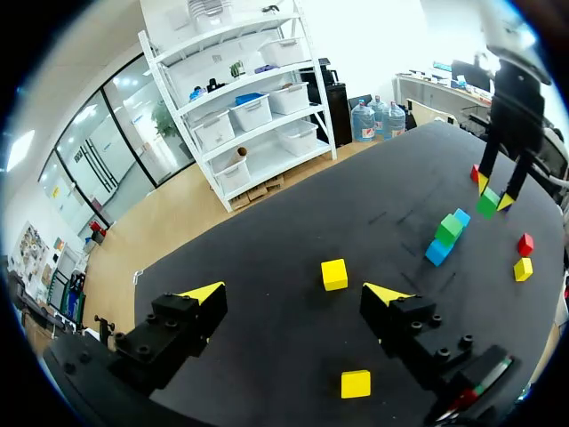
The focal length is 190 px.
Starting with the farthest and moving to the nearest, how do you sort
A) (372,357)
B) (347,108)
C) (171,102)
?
(347,108), (171,102), (372,357)

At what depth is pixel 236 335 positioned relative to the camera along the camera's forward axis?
21.5cm

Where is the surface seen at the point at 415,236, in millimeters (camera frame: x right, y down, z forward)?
(195, 30, 251)

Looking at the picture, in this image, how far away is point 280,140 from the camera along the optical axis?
169.7cm

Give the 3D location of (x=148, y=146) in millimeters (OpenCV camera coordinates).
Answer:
(-2175, -1072, 2054)

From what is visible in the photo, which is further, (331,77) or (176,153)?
(176,153)

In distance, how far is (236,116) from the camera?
1177 mm

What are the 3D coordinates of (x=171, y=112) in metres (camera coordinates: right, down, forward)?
(-0.800, -0.688, 0.893)

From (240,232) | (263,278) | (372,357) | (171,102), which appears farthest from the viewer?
(171,102)

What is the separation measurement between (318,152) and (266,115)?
0.599 meters

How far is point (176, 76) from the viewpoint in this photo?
39.44 inches

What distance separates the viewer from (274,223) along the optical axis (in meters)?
0.342

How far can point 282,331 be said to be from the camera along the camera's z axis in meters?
0.211

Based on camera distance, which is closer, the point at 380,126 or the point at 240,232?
the point at 240,232

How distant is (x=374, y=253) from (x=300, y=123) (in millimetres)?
1584

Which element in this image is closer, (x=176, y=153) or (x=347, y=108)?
(x=347, y=108)

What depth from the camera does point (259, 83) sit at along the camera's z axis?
1367 mm

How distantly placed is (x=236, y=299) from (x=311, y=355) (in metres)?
0.139

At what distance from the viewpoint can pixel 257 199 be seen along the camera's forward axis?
1.604m

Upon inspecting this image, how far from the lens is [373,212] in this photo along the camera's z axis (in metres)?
0.305

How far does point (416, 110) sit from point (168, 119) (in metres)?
2.964

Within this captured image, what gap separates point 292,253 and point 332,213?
101 mm

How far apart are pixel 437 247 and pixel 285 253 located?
232mm
